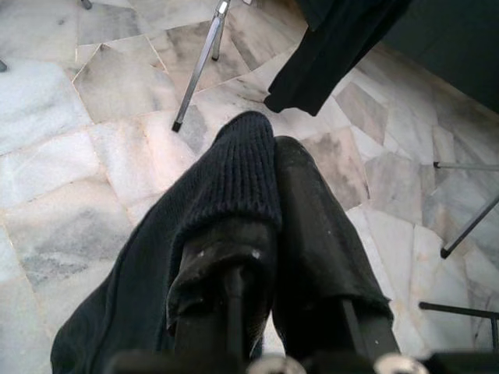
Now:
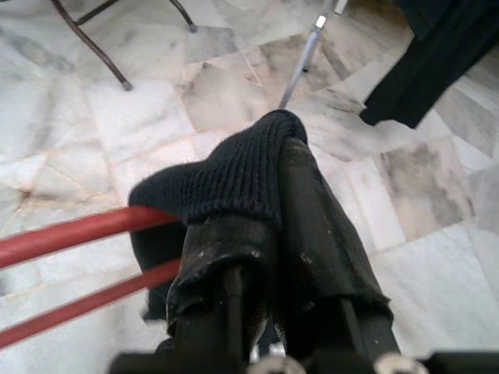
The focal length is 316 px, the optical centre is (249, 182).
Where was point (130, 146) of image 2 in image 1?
[8, 138]
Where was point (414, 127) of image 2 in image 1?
[315, 115]
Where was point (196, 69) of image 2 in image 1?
[92, 51]
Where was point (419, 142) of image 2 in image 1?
[323, 132]
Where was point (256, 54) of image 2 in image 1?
[161, 39]
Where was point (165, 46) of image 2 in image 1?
[52, 22]
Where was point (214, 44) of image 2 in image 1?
[112, 25]
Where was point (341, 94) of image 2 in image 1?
[251, 84]
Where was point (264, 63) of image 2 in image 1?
[171, 49]
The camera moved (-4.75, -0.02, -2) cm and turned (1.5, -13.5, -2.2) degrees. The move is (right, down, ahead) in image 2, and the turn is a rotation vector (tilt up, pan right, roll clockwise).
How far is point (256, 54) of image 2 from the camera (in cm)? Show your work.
Same point in image 1: (161, 39)
Lens distortion: small
With the camera's turn undone = (161, 39) rotated by (-1.5, 13.5, 2.2) degrees = (243, 52)
Disparity in x = 243 - 256 = -13 px
Pixels from centre = 243 - 249 = -6 px
Depth = (focal length · move right - pixels from centre · move ahead) / disparity = (316 · (-4.75) - (-6) · (-2)) / (-13) = (-1501 - 12) / (-13) = -1513 / (-13) = 116.4 cm
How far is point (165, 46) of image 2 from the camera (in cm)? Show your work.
Same point in image 1: (52, 22)
Lens distortion: small
With the camera's turn undone = (52, 22) rotated by (-1.5, 13.5, 2.2) degrees = (150, 43)
Disparity in x = 150 - 165 = -15 px
Pixels from centre = 150 - 249 = -99 px
Depth = (focal length · move right - pixels from centre · move ahead) / disparity = (316 · (-4.75) - (-99) · (-2)) / (-15) = (-1501 - 198) / (-15) = -1699 / (-15) = 113.3 cm
